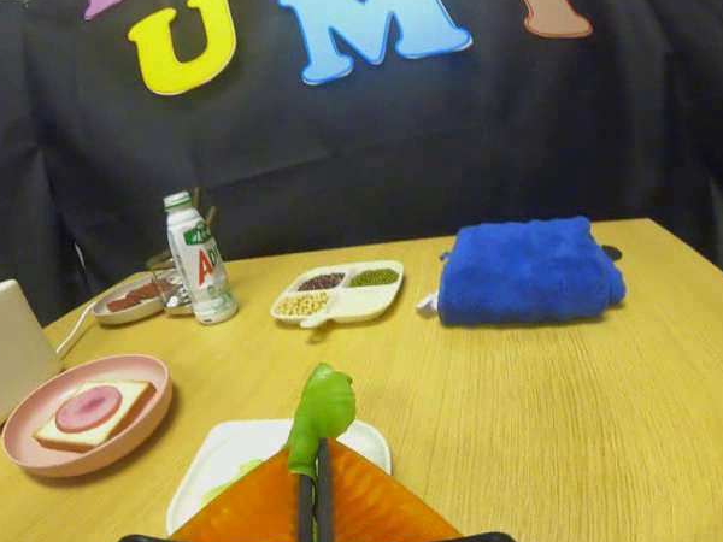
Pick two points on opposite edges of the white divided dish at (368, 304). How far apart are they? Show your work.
True span: about 17.0 cm
Edges: (272, 303), (401, 286)
Span in the image = sqrt((401 - 272)^2 + (303 - 286)^2) = 130 px
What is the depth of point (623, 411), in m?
0.198
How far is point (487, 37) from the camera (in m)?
0.559
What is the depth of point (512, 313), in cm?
34.9
